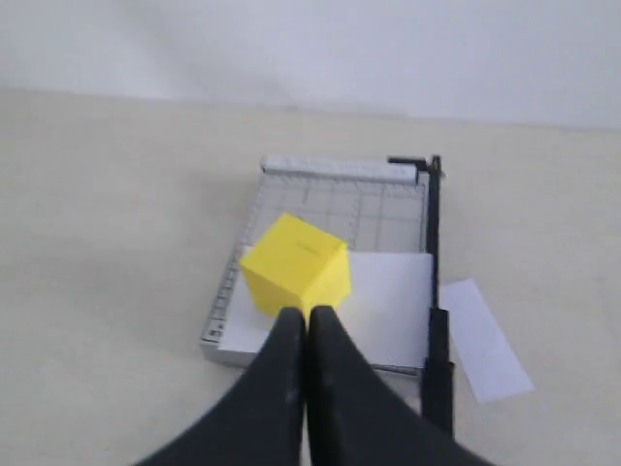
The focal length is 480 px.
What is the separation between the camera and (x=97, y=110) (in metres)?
0.701

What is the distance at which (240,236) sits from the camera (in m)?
0.458

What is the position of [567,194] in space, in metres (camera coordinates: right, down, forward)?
(0.265, -0.019, 0.495)

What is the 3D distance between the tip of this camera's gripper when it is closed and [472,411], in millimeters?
300

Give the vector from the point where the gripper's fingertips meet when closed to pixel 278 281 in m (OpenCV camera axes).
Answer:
(-0.021, 0.017, 0.227)

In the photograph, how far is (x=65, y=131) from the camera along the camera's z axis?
677 millimetres

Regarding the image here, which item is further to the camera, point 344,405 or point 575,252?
point 575,252

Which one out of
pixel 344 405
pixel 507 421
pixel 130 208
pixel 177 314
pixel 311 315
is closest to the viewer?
pixel 344 405

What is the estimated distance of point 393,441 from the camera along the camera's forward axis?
65 millimetres

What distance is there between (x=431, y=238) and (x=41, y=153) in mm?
528

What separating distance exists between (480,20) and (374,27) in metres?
0.110

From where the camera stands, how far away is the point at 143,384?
415 mm

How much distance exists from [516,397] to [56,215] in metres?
0.516

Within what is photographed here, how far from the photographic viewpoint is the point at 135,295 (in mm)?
477

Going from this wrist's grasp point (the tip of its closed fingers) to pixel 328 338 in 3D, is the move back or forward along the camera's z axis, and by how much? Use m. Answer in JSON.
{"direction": "back", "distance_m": 0.022}

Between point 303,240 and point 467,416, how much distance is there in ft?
0.596

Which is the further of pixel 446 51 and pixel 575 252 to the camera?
pixel 446 51

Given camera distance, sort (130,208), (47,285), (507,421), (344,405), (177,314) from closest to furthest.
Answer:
(344,405) → (507,421) → (177,314) → (47,285) → (130,208)

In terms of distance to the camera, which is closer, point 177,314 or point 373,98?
point 177,314

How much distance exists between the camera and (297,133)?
2.010 ft

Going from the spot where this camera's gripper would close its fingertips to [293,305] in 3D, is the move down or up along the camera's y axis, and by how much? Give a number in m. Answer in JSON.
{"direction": "down", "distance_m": 0.036}

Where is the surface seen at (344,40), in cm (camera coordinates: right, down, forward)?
(4.1, -19.8, 55.0)

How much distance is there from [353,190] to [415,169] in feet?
0.215

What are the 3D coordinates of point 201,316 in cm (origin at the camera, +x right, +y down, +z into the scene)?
(-10.2, 9.8, 45.1)

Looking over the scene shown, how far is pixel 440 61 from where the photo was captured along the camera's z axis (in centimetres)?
54.1

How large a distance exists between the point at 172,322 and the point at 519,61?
44.8cm

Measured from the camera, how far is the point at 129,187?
0.582 meters
